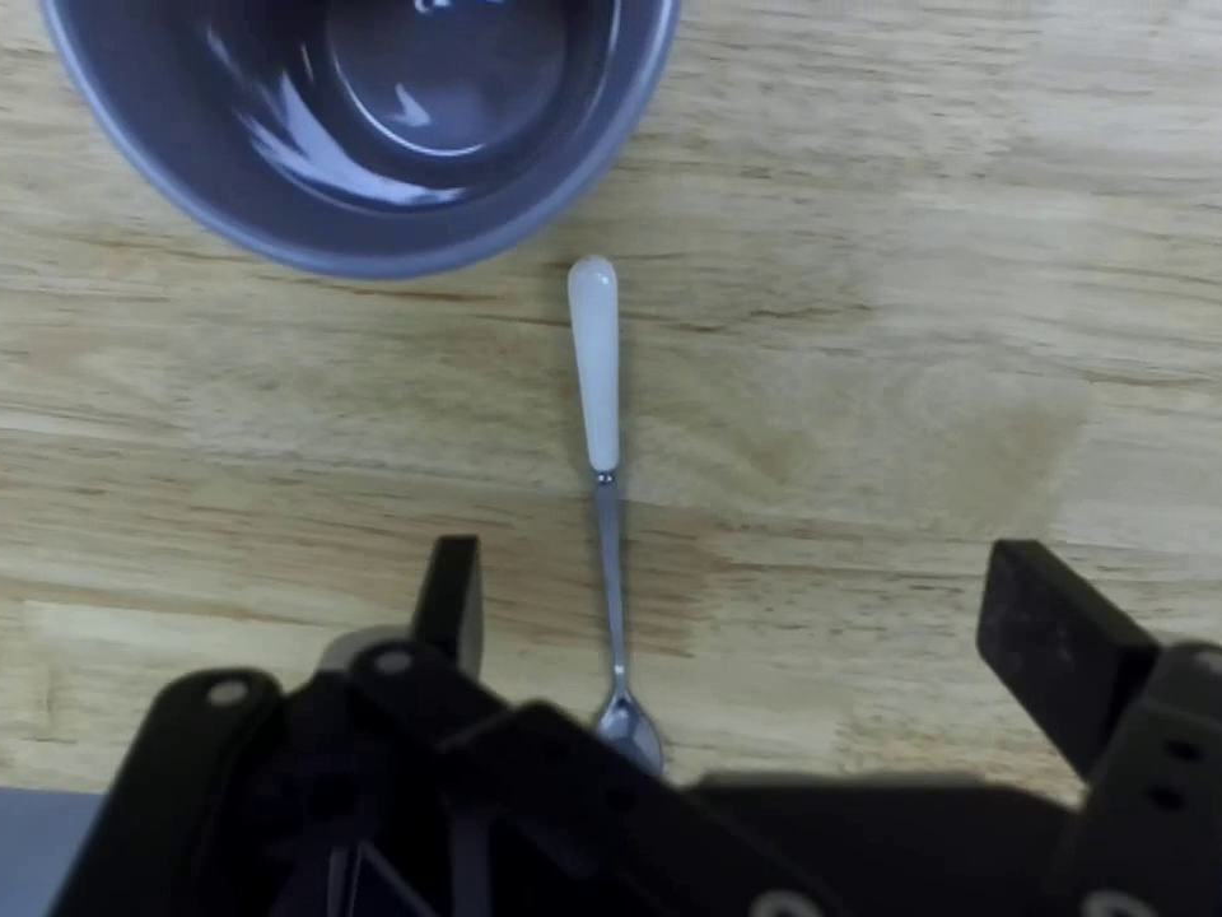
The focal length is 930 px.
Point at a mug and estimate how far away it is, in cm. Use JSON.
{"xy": [253, 212], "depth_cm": 13.6}
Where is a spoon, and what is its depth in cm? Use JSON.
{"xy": [606, 490], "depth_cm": 27.4}
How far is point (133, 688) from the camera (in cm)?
29.9
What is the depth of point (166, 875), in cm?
8.2
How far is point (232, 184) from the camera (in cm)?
14.0
